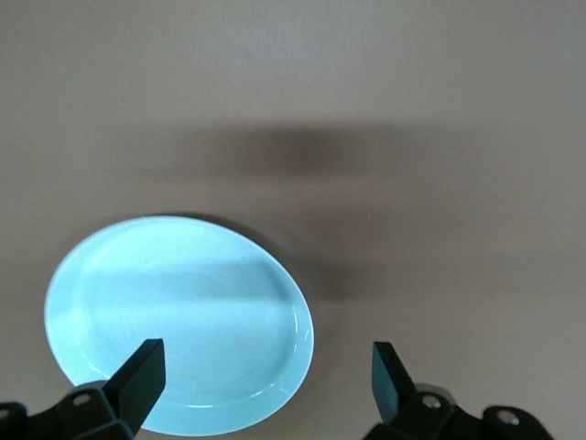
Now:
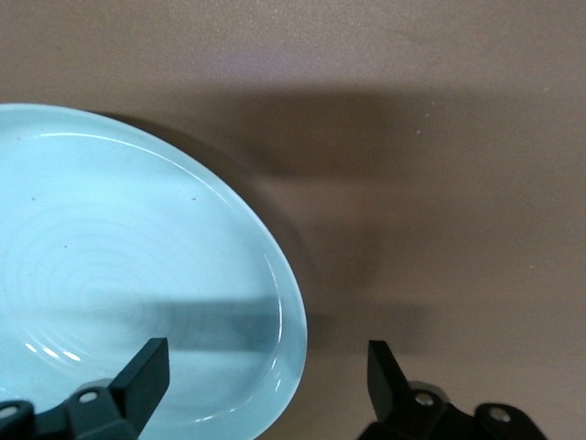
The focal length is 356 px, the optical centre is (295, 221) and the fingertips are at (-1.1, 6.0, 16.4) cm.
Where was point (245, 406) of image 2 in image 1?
[280, 380]
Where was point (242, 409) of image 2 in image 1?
[278, 382]
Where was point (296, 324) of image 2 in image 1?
[305, 323]
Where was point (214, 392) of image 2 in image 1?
[260, 375]
